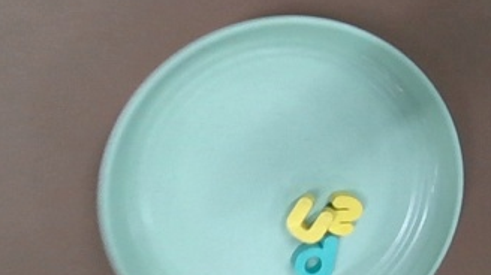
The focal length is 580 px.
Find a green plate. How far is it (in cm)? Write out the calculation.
Location: (276, 109)
Edge pixels: (99, 189), (461, 189)
Size in pixels = 461 - 99 = 362 px
True size ~ 19.9 cm
Depth = focal length * true size / size in pixels = 580 * 19.9 / 362 = 31.9 cm
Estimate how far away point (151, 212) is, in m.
0.33
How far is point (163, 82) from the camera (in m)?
0.29
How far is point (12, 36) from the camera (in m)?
0.28
